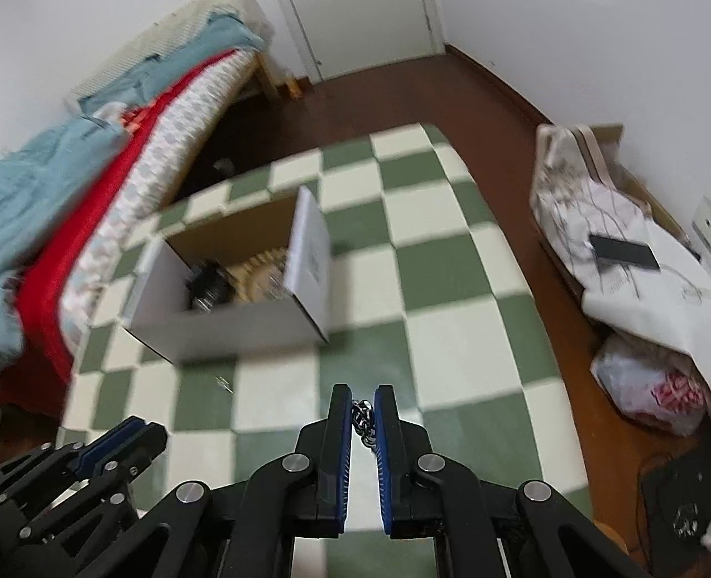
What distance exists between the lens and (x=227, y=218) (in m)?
0.33

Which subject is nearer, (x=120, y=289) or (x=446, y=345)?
(x=446, y=345)

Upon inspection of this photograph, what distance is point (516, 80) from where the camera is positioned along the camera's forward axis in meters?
1.17

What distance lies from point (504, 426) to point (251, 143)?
1831mm

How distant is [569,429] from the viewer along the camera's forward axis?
7.44 inches

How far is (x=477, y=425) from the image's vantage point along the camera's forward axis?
0.694 ft

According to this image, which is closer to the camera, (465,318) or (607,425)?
(465,318)

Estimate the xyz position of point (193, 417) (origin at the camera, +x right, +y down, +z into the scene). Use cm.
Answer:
(-14.9, 11.5, 27.4)

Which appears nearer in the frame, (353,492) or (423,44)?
(353,492)

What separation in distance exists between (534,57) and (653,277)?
0.96m

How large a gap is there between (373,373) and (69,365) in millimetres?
569

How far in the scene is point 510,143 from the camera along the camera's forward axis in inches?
44.33

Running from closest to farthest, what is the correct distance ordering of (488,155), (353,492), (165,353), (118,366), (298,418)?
(353,492), (298,418), (165,353), (118,366), (488,155)

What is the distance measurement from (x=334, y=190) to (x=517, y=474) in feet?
1.18

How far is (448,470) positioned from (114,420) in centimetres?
38.6

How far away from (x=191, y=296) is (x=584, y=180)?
79.6 cm

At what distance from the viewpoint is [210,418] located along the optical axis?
0.886 feet

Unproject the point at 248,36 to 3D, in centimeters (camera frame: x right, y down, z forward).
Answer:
(-60.6, -142.6, 148.3)

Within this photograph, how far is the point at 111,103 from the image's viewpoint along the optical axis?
148.4 cm

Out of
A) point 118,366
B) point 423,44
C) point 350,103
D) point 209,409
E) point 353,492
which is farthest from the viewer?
point 423,44

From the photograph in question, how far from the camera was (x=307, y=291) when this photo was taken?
0.26m

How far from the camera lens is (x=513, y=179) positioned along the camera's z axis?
1003mm

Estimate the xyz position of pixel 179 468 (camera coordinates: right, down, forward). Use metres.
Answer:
(-0.158, 0.156, 0.246)
